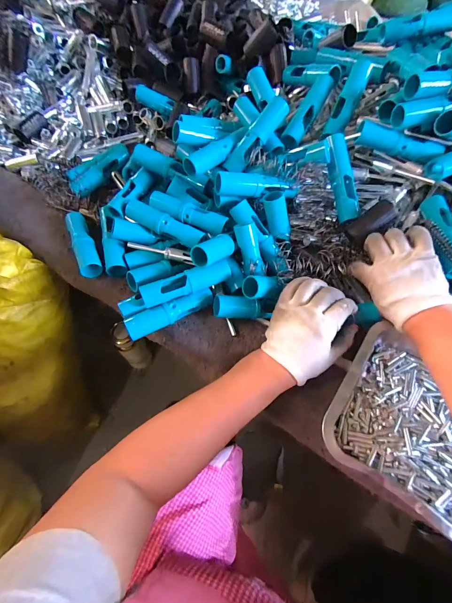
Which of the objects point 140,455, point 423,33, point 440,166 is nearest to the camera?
point 140,455

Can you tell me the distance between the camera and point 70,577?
0.196m

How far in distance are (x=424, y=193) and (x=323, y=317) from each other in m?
0.296

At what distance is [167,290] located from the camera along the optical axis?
366mm

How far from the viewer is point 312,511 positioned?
75.8 cm

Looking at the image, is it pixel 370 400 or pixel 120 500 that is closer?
pixel 120 500

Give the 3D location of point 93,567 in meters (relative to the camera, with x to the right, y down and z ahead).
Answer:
(-0.099, 0.198, 0.211)

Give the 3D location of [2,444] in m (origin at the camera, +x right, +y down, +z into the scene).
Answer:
(-0.491, 0.313, 0.621)

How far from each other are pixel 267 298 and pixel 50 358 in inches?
19.21

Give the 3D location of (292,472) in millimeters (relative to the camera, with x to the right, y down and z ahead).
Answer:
(193, 499, 828)

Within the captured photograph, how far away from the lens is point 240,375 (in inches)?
13.03

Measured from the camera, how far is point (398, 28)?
46.5cm

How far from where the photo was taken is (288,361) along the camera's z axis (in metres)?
0.320

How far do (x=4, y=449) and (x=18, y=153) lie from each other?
0.630m

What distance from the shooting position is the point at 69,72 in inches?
25.91

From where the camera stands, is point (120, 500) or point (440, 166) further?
point (440, 166)

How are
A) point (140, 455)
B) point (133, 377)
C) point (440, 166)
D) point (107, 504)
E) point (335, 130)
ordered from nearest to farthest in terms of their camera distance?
point (107, 504), point (140, 455), point (440, 166), point (335, 130), point (133, 377)

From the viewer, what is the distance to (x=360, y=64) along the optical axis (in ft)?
1.385

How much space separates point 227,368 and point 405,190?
36.6 cm

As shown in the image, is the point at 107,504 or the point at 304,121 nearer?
the point at 107,504

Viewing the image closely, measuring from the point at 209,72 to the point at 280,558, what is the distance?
1.157 meters

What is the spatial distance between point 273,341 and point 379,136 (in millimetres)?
320

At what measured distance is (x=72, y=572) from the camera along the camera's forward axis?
198 mm
